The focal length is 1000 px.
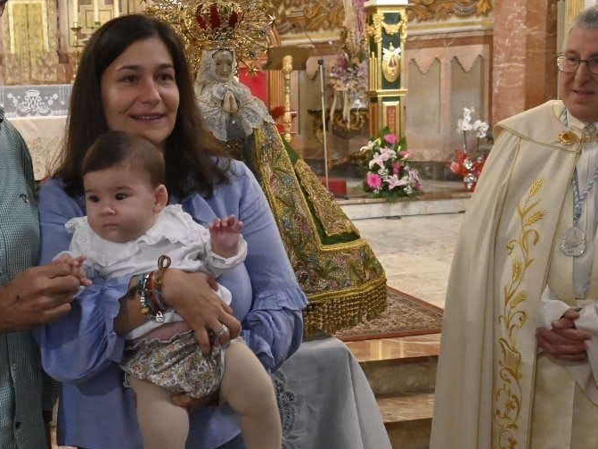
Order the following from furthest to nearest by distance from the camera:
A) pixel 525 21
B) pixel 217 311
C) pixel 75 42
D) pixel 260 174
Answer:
pixel 525 21 > pixel 75 42 > pixel 260 174 > pixel 217 311

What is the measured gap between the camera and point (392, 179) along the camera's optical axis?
9.98 m

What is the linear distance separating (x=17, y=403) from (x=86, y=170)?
444mm

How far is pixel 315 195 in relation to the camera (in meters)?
2.49

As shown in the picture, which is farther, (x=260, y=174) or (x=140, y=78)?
(x=260, y=174)

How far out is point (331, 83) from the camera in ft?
38.2

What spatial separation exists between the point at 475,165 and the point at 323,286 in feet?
29.3

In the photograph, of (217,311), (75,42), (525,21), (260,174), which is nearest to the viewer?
(217,311)

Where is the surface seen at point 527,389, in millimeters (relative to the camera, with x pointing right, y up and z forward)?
(611, -448, 2758)

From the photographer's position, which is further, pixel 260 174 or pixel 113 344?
pixel 260 174

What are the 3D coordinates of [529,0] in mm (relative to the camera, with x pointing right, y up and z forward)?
(2484, 2424, 11397)

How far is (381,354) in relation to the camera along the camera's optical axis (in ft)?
15.4

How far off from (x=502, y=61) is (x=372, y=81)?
6.32ft

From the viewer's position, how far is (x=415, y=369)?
4689 millimetres

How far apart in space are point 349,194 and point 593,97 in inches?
299

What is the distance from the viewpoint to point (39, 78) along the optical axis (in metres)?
10.4

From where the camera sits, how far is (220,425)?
1863 millimetres

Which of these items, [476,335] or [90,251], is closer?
[90,251]

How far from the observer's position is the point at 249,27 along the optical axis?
8.32ft

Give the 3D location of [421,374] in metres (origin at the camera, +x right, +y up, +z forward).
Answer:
(0.56, -0.70, 4.71)

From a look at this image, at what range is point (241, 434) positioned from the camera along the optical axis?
6.37 feet

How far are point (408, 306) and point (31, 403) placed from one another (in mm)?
4059

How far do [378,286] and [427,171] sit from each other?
963cm
